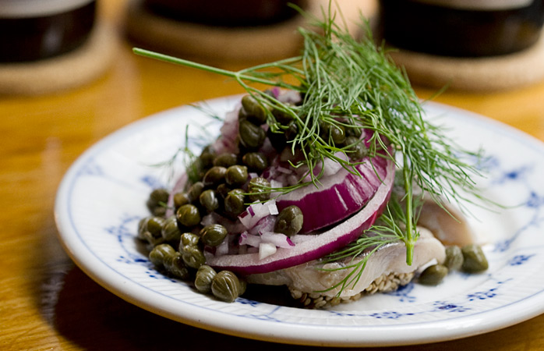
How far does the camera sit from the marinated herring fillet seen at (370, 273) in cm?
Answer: 33.6
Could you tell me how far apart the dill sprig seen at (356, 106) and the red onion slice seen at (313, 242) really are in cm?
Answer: 5.2
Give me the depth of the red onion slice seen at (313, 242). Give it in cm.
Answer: 33.0
